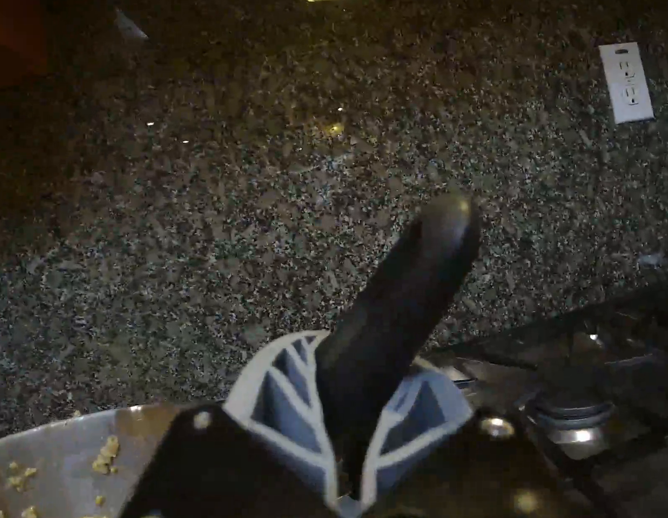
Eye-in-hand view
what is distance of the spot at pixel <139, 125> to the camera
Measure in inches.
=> Approximately 18.8 in.
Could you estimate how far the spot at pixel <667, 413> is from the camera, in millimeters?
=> Estimated at 248 mm.
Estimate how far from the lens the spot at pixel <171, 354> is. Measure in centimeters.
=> Around 51.2 cm.
